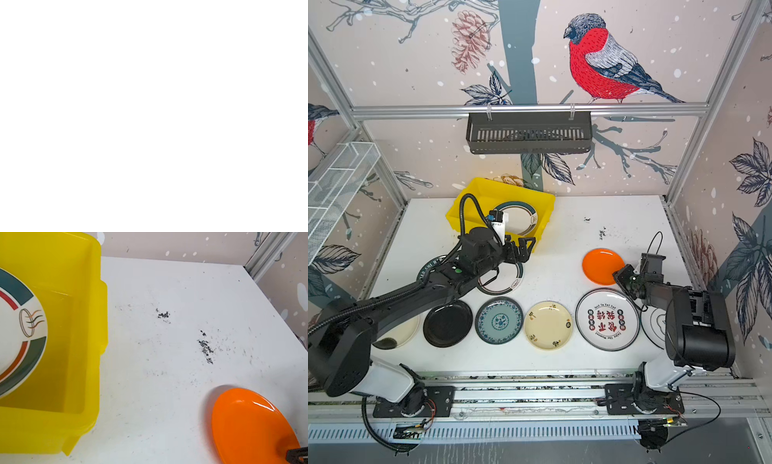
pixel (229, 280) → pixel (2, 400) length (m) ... 0.53
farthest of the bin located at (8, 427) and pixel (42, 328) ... pixel (42, 328)
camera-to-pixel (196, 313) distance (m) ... 0.52
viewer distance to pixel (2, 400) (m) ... 0.29
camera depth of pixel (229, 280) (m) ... 0.65
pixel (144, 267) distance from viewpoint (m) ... 0.54
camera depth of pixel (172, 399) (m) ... 0.38
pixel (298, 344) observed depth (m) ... 0.61
